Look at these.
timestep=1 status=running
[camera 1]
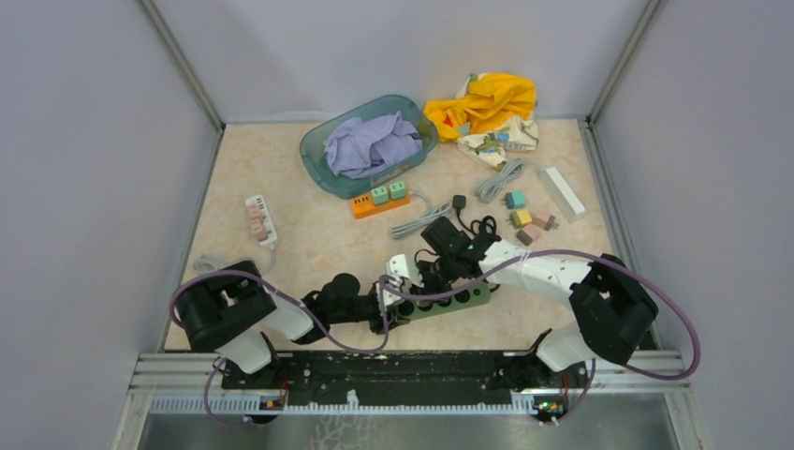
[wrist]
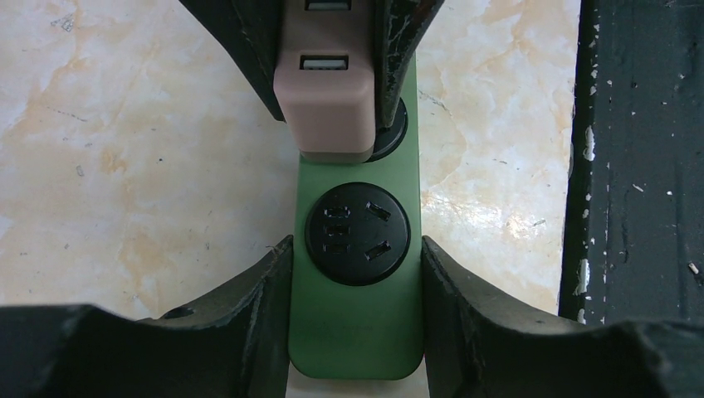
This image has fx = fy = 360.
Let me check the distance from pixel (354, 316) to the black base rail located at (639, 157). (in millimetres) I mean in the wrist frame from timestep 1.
About 154 millimeters, straight-line.

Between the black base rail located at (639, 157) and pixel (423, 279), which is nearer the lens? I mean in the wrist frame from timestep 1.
Pretty sure it's pixel (423, 279).

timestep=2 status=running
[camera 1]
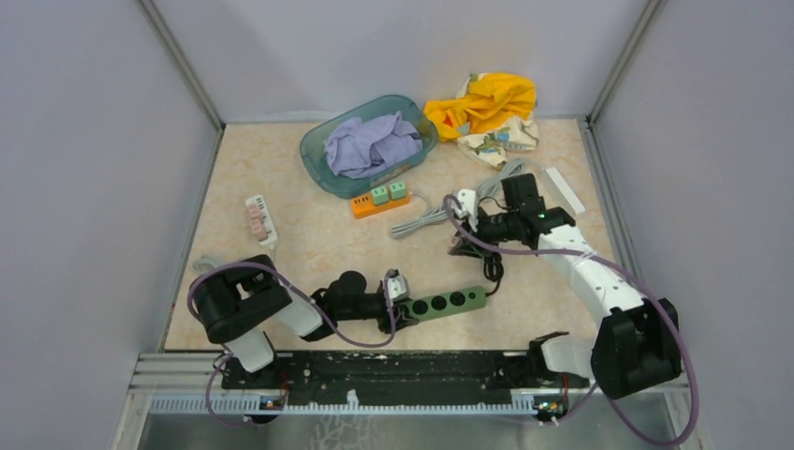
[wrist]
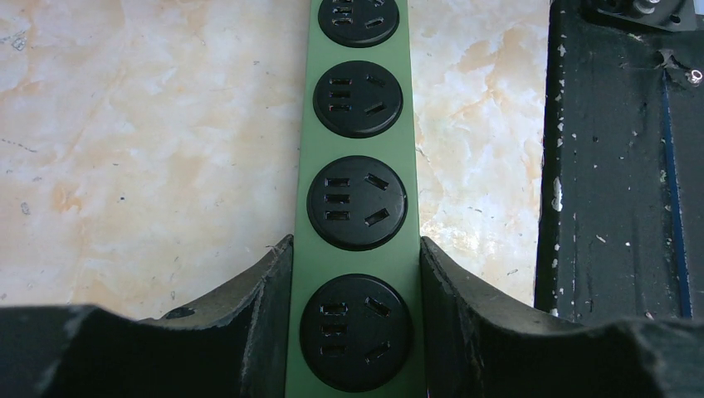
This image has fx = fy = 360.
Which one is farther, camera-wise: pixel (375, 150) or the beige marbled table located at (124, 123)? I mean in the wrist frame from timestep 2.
The beige marbled table located at (124, 123) is the more distant one.

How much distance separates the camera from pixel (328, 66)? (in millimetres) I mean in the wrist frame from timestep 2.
154 millimeters from the camera.

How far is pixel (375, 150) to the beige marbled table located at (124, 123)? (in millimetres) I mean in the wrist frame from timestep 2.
approx 118 millimeters

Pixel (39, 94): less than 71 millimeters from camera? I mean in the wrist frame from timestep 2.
No

